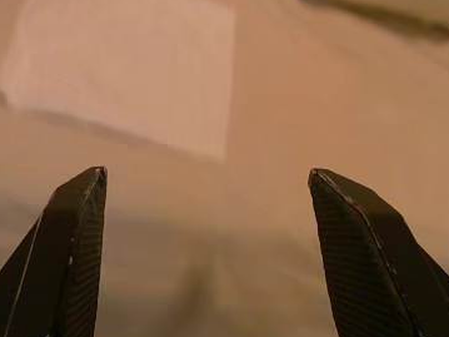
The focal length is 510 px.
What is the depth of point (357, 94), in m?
0.27
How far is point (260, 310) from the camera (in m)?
0.23
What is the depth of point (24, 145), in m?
0.21
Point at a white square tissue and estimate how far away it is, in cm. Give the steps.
Pixel: (124, 54)
Endpoints: (16, 28), (230, 81)
Size in the image = √((230 - 16)² + (81 - 28)²) = 220 px
True size ≈ 10.3 cm
Depth = focal length · true size / size in the image = 510 · 10.3 / 220 = 23.9 cm
